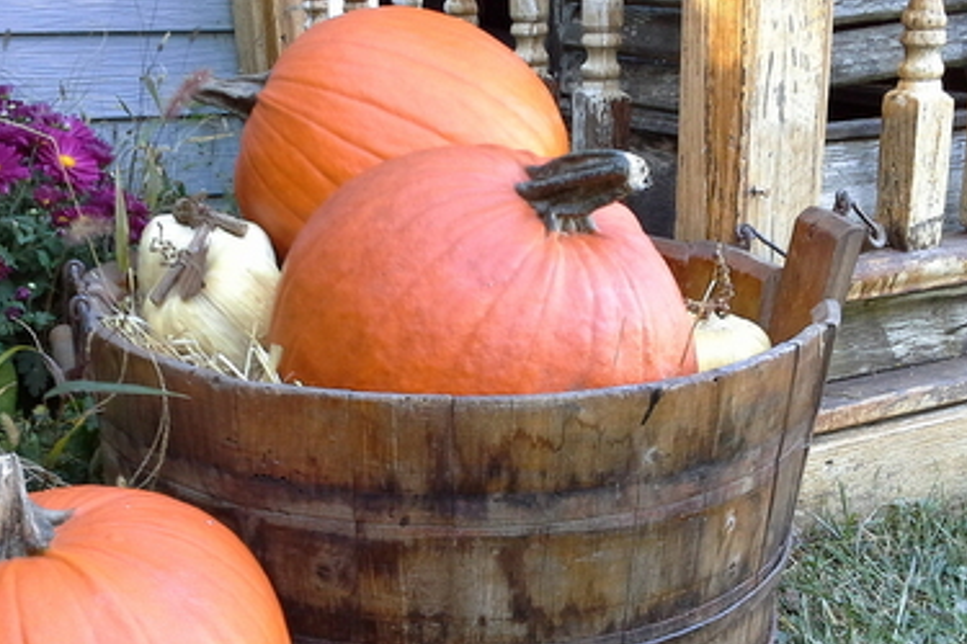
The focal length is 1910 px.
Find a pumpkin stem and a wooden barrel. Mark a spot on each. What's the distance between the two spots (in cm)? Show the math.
Pumpkin stem: pixel (584, 186), depth ≈ 139.8 cm
Wooden barrel: pixel (509, 526), depth ≈ 134.6 cm
Difference in the image plane ≈ 25.2 cm
Depth difference = 139.8 − 134.6 = 5.2 cm
Distance = √(difference in the image plane² + depth difference²) = √(25.2² + 5.2²) = 25.7 cm
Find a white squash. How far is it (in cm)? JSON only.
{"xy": [205, 284], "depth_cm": 157.6}
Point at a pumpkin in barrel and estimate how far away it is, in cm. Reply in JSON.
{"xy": [483, 279], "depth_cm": 138.9}
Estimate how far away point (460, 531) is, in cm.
134.6
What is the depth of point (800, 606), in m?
1.684
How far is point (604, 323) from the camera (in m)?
1.394
